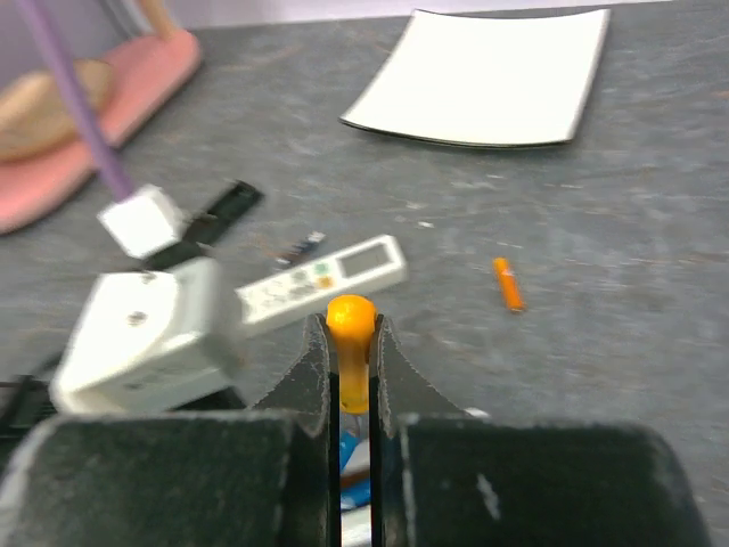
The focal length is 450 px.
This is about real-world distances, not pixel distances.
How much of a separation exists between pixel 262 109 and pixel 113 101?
0.677 feet

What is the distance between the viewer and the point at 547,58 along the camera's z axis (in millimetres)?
434

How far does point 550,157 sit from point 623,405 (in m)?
0.214

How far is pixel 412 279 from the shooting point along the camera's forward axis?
13.31 inches

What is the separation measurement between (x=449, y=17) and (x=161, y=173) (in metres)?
0.375

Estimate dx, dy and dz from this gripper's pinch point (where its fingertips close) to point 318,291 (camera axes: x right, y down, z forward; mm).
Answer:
(-30, -6, 179)

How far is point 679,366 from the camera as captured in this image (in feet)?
0.853

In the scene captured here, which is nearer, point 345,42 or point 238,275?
point 238,275

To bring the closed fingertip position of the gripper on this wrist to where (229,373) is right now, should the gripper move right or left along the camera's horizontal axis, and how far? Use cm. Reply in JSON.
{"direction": "left", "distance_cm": 3.8}

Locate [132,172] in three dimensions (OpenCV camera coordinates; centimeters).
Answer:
(-26.7, -11.8, 51.3)

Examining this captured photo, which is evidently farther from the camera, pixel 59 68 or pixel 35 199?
pixel 35 199

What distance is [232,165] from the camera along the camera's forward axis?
47.6 centimetres

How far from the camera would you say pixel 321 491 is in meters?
0.056

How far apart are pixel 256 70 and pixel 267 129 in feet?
0.470

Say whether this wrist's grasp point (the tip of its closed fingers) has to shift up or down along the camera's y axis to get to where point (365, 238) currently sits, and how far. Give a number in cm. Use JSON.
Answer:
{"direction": "up", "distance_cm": 4.8}

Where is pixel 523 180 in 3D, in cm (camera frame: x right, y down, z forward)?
(13.4, -7.8, 37.0)

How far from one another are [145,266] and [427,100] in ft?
1.172

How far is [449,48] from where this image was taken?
478mm

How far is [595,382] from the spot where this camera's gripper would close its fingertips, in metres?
0.189

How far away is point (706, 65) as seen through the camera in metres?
0.401

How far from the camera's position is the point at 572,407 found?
261 mm

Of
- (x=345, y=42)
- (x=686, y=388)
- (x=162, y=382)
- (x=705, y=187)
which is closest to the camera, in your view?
(x=162, y=382)

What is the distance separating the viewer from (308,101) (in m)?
0.514

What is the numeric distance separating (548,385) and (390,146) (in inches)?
10.53

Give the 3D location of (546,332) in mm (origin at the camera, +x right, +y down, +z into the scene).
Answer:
(120, 38, 291)

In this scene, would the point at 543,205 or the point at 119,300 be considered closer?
the point at 119,300

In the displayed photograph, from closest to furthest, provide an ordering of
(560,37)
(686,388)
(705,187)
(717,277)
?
1. (686,388)
2. (717,277)
3. (705,187)
4. (560,37)
